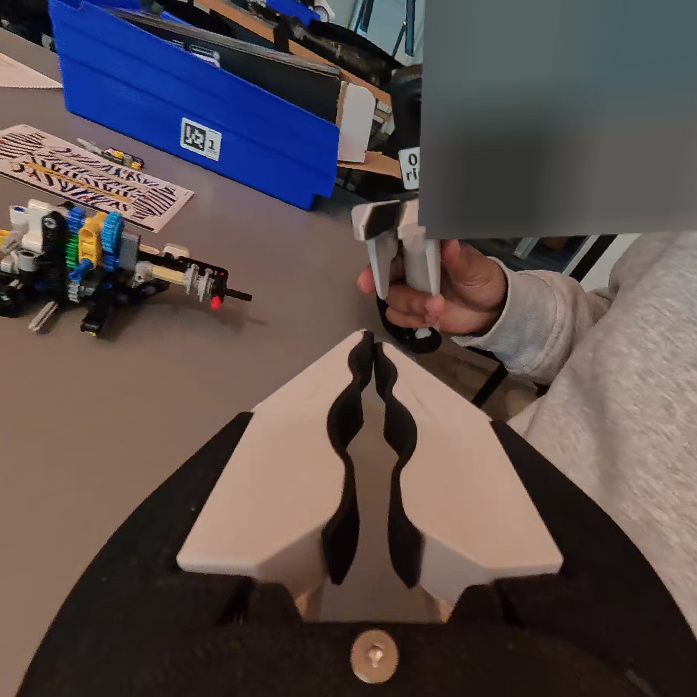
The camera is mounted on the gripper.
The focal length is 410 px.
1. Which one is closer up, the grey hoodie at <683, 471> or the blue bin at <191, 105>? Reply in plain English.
Of the grey hoodie at <683, 471> and the blue bin at <191, 105>, the camera is closer to the grey hoodie.
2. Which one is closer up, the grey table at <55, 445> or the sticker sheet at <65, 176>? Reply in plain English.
Of the grey table at <55, 445> and the sticker sheet at <65, 176>, the camera is closer to the grey table.
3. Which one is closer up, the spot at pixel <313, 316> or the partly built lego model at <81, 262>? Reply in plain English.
Of the spot at pixel <313, 316> and the partly built lego model at <81, 262>, the camera is closer to the partly built lego model at <81, 262>.
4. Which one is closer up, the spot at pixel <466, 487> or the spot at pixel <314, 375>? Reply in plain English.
Of the spot at pixel <466, 487> and the spot at pixel <314, 375>, the camera is closer to the spot at pixel <466, 487>.
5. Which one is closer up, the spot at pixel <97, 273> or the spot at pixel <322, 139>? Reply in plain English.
Of the spot at pixel <97, 273> and the spot at pixel <322, 139>, the camera is closer to the spot at pixel <97, 273>.
